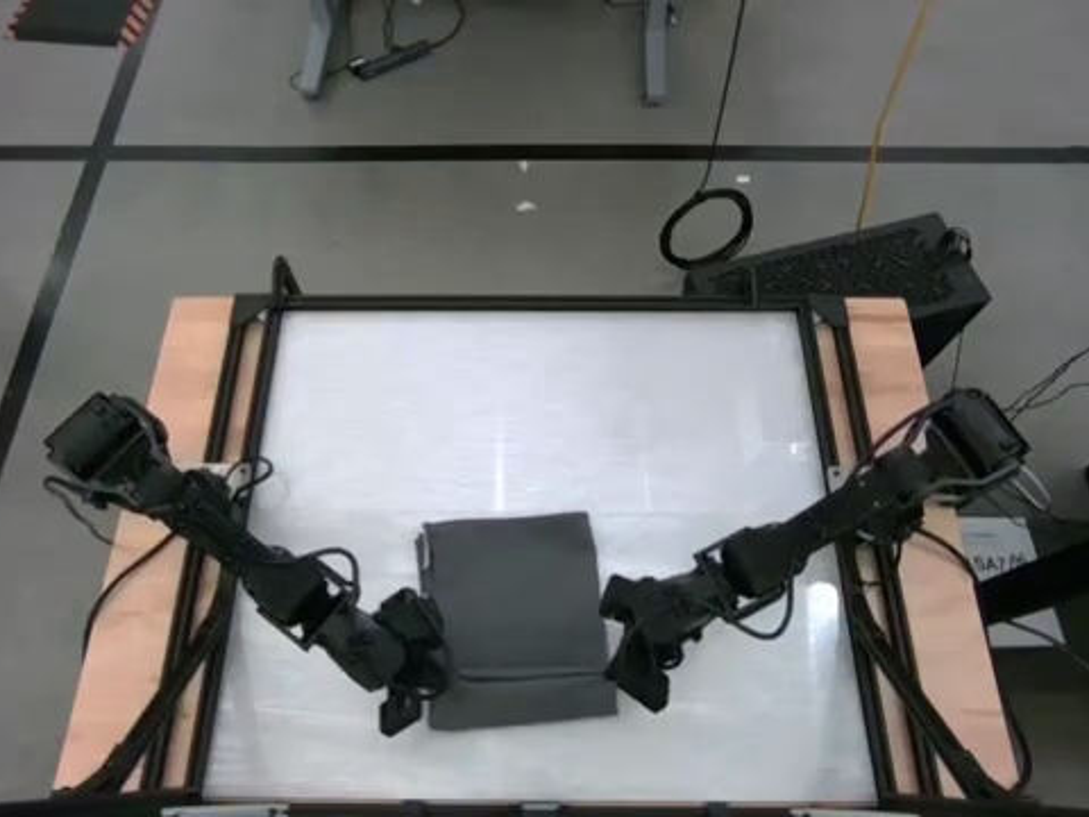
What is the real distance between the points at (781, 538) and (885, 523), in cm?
22.2
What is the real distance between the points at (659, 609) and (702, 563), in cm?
7.2
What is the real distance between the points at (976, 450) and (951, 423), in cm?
3.2
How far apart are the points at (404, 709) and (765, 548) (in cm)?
42.5
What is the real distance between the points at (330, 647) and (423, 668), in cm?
14.5
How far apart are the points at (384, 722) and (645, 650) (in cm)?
30.7
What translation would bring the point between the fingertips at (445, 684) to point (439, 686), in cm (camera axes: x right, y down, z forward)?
-0.7, -0.3, -1.4
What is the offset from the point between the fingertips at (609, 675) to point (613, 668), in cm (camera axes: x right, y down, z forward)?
0.3, -1.6, -2.0
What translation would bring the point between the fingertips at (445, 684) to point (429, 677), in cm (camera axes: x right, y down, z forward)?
-1.5, -2.4, -4.0
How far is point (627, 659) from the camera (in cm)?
80.0
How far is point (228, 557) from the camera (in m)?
0.714
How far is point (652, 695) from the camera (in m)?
0.776
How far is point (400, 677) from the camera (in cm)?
84.6
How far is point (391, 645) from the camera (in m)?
0.748
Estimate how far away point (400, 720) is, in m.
0.787
